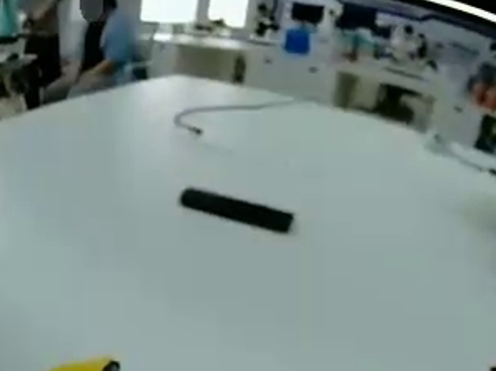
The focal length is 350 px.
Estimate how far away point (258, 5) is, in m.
4.917
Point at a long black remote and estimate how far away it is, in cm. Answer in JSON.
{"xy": [218, 205], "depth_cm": 44.6}
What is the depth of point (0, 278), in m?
0.250
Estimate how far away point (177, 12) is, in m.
4.215
